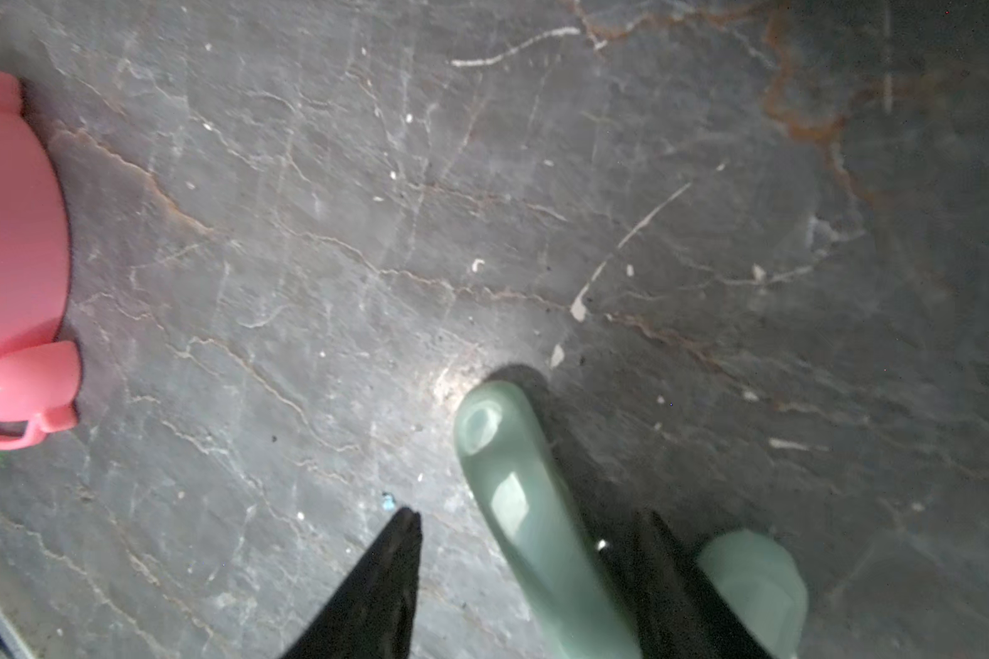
three-part TCP move to the pale green knife near x=504, y=464: left by 0.7 centimetres, then up by 0.7 centimetres, then forward by 1.1 centimetres
